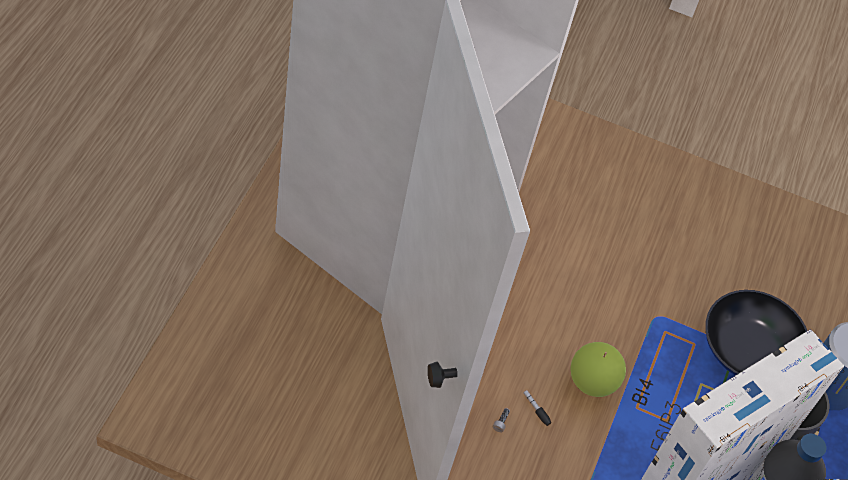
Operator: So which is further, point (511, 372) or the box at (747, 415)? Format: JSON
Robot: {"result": "point (511, 372)"}
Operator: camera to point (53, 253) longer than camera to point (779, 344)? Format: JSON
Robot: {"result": true}
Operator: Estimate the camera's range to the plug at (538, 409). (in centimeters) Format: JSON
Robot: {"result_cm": 180}
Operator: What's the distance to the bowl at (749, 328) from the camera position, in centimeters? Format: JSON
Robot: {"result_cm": 192}
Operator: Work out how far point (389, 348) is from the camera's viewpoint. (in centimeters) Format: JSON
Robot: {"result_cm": 182}
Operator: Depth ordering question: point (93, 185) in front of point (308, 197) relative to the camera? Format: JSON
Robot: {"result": false}
